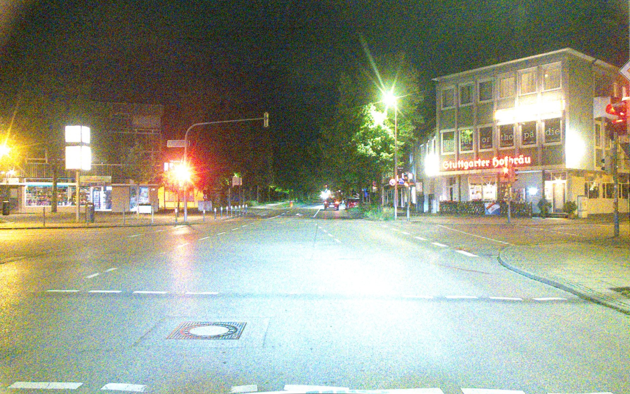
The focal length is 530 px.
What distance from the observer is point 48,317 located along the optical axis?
6.57 m

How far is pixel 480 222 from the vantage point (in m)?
30.9

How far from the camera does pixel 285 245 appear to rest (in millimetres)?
16850

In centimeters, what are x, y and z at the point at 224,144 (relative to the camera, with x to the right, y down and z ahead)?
(-1029, -501, 5719)

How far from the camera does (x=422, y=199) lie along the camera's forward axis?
5082cm

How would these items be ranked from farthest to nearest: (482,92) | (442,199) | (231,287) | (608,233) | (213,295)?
(442,199), (482,92), (608,233), (231,287), (213,295)

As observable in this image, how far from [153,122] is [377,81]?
24143 mm

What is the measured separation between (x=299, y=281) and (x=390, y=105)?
104 ft

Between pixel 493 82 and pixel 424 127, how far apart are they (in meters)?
12.1

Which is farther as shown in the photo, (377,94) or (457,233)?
(377,94)

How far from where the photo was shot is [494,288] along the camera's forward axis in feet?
30.4

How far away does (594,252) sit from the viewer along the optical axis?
45.9 ft

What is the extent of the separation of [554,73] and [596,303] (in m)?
30.1

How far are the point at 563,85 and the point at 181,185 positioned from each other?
27.4 metres

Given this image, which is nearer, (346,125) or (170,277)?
(170,277)

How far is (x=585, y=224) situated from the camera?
29146 mm

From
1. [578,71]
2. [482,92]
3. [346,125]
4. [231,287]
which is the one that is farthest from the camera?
[346,125]

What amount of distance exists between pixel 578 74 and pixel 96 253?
104 ft

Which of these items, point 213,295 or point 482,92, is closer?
point 213,295

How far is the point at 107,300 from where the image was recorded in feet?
25.6

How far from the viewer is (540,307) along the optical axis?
767 cm

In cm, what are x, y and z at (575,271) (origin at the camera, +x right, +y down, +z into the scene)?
(509, 148, 1058)

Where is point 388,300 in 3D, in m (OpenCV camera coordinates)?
(1.03, 1.54, 8.01)
